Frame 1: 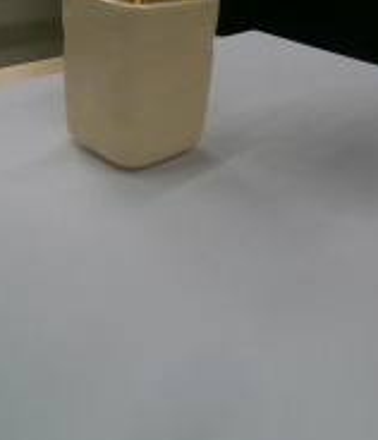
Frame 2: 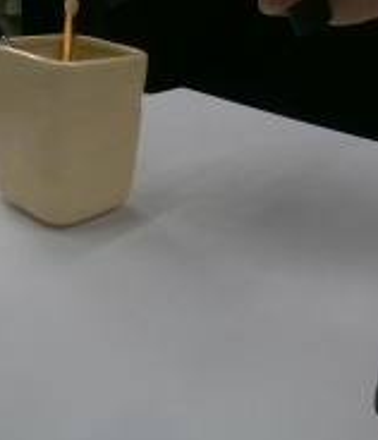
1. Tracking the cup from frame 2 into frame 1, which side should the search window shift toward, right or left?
Right.
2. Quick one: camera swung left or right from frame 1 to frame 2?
Right.
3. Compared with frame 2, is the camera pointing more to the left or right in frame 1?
Left.
